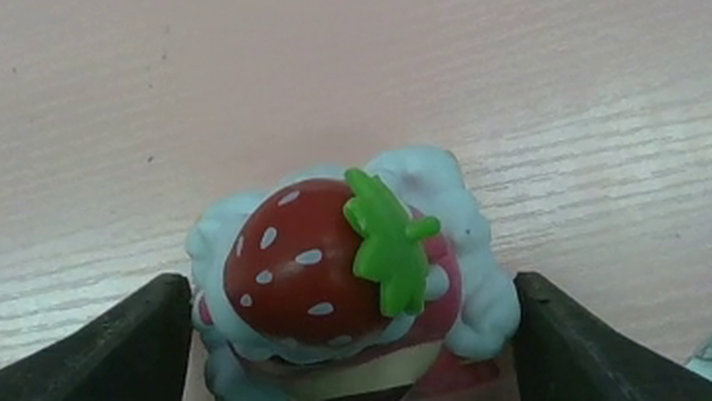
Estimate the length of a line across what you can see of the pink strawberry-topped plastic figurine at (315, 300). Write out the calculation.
Physical span ≈ 4.7 cm
Edge pixels: (202, 335), (489, 247)
Span in pixels = sqrt((489 - 202)^2 + (335 - 247)^2) = 300 px
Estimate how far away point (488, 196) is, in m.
0.154
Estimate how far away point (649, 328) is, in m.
0.147
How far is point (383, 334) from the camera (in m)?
0.097
